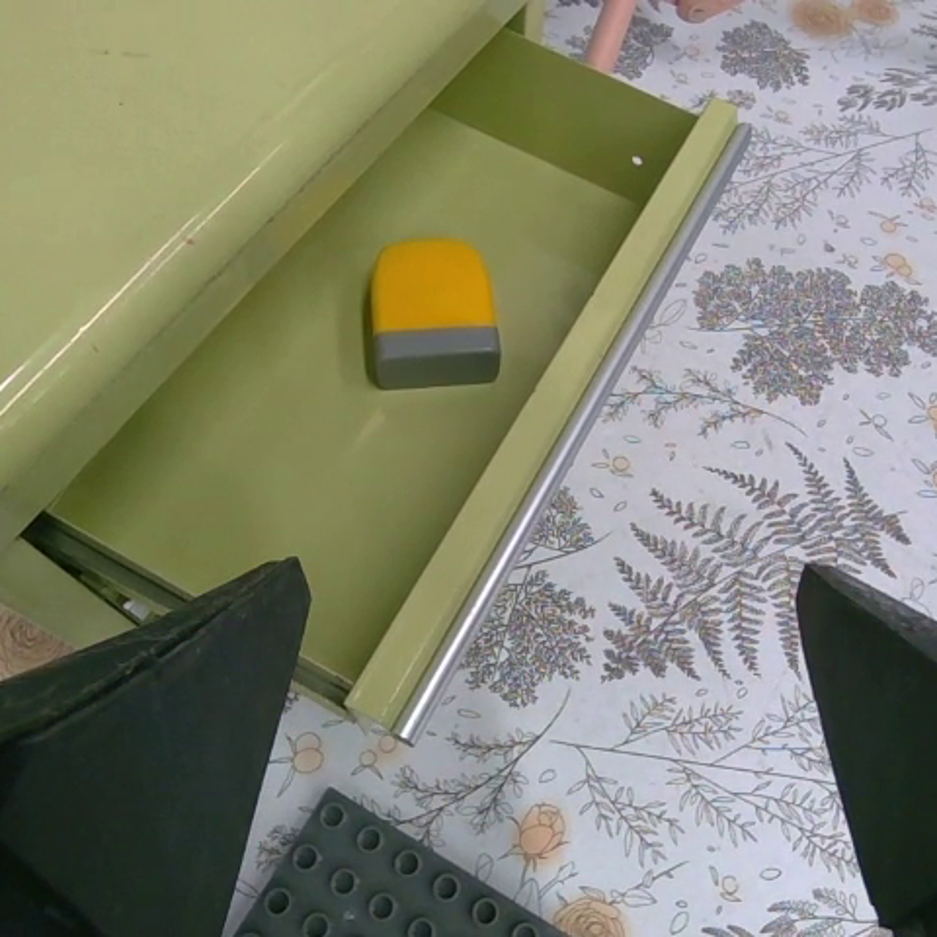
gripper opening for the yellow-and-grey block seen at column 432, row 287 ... 0.04 meters
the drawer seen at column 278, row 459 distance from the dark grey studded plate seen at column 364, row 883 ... 0.15 meters
